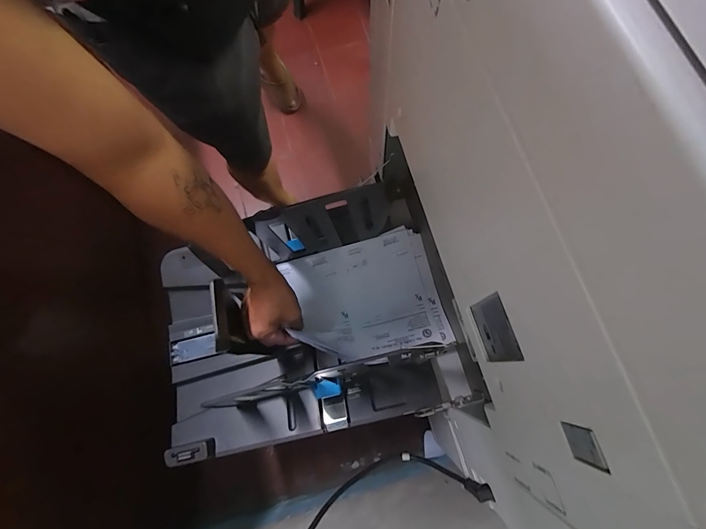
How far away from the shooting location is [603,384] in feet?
0.556

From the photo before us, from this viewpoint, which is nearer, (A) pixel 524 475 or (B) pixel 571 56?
(B) pixel 571 56

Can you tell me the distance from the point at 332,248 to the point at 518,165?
1.633 feet

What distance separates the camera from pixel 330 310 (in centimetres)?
64.5

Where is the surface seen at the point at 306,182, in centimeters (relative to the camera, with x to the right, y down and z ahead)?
(-16.1, -28.6, 123.9)

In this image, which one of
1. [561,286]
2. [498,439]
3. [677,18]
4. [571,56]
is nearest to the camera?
[677,18]

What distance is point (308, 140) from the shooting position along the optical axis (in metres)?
1.252

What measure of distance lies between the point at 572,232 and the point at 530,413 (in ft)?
0.523

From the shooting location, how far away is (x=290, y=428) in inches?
22.91

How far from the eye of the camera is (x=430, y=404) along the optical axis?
56.7 cm

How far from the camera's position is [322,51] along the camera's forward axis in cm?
137.8

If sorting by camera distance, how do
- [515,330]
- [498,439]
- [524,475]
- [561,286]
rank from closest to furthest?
[561,286]
[515,330]
[524,475]
[498,439]

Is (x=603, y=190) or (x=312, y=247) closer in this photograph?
(x=603, y=190)

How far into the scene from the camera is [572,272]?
0.563 ft

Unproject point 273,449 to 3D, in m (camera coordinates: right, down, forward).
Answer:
(-0.220, 0.509, 0.973)

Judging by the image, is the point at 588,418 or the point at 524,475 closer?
the point at 588,418

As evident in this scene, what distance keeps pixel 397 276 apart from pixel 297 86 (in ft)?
3.082

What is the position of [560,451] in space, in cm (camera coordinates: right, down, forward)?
(13.5, 12.2, 23.2)

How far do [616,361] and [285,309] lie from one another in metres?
0.403

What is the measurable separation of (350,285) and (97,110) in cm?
47.2

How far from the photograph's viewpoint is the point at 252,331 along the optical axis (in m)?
0.501

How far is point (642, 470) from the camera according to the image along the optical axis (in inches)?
6.24

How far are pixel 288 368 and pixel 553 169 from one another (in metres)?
0.587
